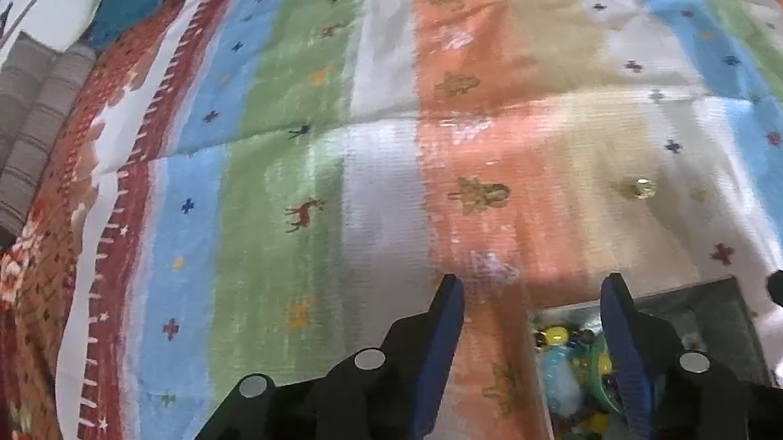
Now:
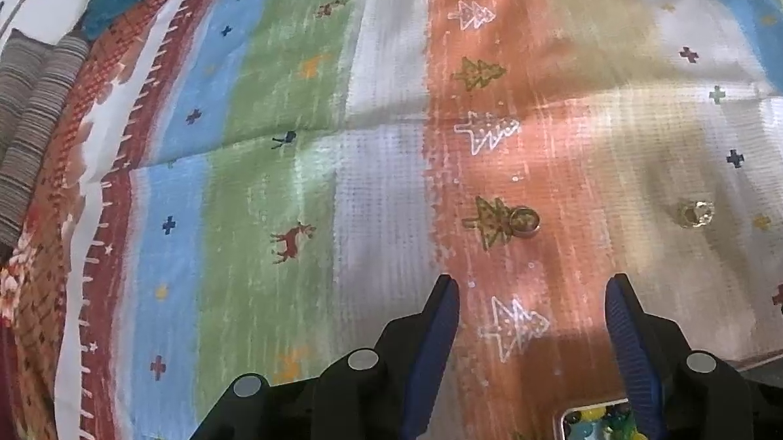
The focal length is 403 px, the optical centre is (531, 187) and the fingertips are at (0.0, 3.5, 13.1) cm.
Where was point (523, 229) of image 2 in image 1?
[496, 200]
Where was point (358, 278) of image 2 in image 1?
[363, 238]
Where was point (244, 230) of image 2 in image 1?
[260, 206]
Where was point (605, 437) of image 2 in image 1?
[574, 365]
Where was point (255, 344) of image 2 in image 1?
[268, 301]
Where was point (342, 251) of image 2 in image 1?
[349, 218]
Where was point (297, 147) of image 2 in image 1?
[311, 137]
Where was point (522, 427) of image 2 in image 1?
[500, 359]
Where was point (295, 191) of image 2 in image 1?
[308, 173]
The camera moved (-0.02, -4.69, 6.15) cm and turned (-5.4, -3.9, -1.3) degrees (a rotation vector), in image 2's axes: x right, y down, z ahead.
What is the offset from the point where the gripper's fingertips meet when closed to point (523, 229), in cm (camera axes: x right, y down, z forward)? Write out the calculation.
Same point in image 1: (496, 200)
Lens distortion: small
With the camera's turn undone = (496, 200) rotated by (5.4, 3.9, 1.3) degrees = (524, 162)
Disparity in y = 162 − 229 = -67 px
Pixels from centre = 162 − 187 = -25 px
Depth = (focal length × move down − pixels from centre × move ahead) ÷ disparity = (403 × (-4.69) − (-25) × 6.15) ÷ (-67) = (-1890.07 − (-153.75)) ÷ (-67) = -1736.32 ÷ (-67) = 25.9 cm
Right of the camera = (x − centre x) × depth ÷ focal length = (523 − 531) × 25.9 ÷ 403 = -0.5 cm
Down from the camera = (y − centre y) × depth ÷ focal length = (229 − 187) × 25.9 ÷ 403 = 2.7 cm
From the fingertips = (right, down, depth) − fingertips = (-0.5, 2.7, 25.9) − (0.0, 3.5, 13.1) = (-0.5, -0.8, 12.8) cm
Between the fingers? no
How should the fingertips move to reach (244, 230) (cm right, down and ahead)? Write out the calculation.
Same point in image 1: (260, 206)
Lens distortion: too large to triangulate
Depth by eye ≈ 23.1 cm
Right of the camera ≈ -20.3 cm
Down from the camera ≈ 3.0 cm
From the fingertips = (right, down, depth) − fingertips = (-20.3, 3.0, 23.1) − (0.0, 3.5, 13.1) = (-20.3, -0.5, 10.0) cm
Between the fingers? no
